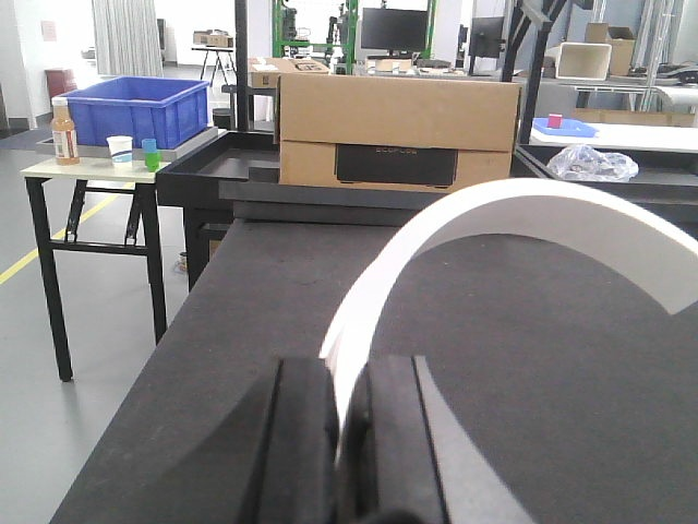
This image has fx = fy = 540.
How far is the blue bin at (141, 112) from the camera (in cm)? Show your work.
Actual size ≈ 44.4 cm
Opposite edges: (70, 109), (206, 115)
Size in pixels = √((206 − 70)² + (115 − 109)²) = 136 px
Distance from the camera = focal length × actual size ÷ size in pixels = 540 × 44.4 ÷ 136 = 176.3 cm
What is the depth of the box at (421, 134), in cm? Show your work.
Actual size ≈ 46.1 cm
Opposite edges: (277, 129), (513, 138)
Size in pixels = √((513 − 277)² + (138 − 129)²) = 236 px
Distance from the camera = focal length × actual size ÷ size in pixels = 540 × 46.1 ÷ 236 = 105.5 cm
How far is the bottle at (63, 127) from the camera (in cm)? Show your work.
Actual size ≈ 19.2 cm
Opposite edges: (59, 98), (68, 164)
Size in pixels = √((68 − 59)² + (164 − 98)²) = 67 px
Distance from the camera = focal length × actual size ÷ size in pixels = 540 × 19.2 ÷ 67 = 154.7 cm
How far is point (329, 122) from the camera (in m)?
1.070
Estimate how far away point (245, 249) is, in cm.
99.2
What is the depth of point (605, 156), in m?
1.837
